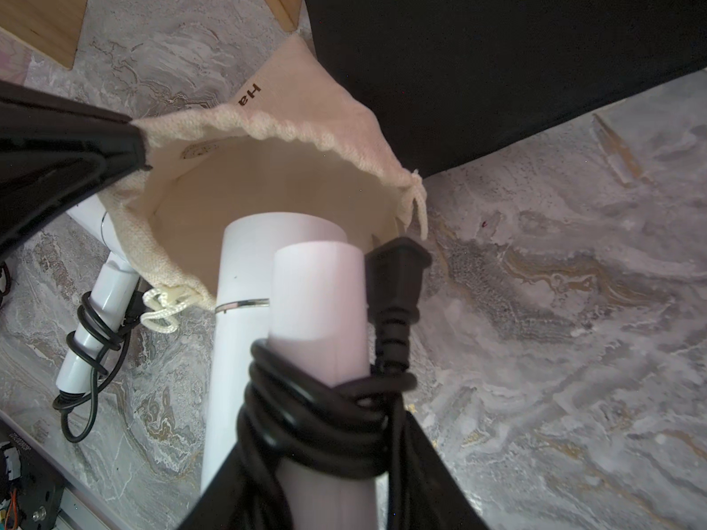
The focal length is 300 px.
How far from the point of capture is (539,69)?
0.659 feet

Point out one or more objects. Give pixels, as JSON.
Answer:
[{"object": "pouch", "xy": [316, 104]}, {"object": "white hair dryer", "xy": [269, 256]}, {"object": "black cord", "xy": [316, 404]}]

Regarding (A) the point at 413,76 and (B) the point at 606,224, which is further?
(A) the point at 413,76

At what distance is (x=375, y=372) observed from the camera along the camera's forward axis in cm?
9.1

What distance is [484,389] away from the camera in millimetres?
215

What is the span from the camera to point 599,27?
19.4 cm

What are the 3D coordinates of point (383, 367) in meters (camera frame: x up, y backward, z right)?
(-0.029, -0.092, 0.009)

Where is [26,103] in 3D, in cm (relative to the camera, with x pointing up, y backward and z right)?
(4.2, -7.4, -9.0)

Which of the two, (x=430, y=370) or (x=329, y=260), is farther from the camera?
(x=430, y=370)

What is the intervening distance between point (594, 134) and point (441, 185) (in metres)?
0.097

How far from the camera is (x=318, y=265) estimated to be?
0.291ft

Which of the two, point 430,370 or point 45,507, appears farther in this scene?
point 45,507

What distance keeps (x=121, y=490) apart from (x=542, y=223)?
455 millimetres

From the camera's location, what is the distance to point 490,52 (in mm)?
214

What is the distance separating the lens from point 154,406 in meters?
0.297

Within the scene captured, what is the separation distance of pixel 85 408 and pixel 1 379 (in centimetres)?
19.1

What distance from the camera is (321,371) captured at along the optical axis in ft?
0.264

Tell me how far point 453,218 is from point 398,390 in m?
0.172
